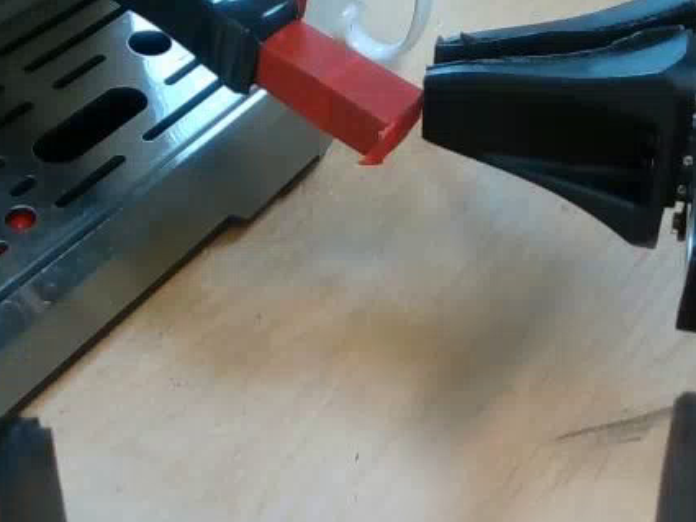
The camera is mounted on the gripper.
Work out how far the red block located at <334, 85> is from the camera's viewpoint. 0.274m
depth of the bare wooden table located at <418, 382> 0.407m
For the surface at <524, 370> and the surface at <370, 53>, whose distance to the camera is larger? the surface at <370, 53>
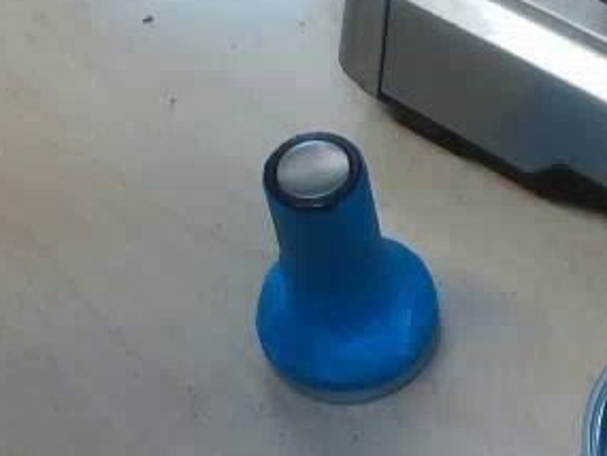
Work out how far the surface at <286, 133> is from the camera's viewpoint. 0.417m
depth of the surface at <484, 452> 0.339m
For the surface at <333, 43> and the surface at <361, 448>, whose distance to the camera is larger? the surface at <333, 43>
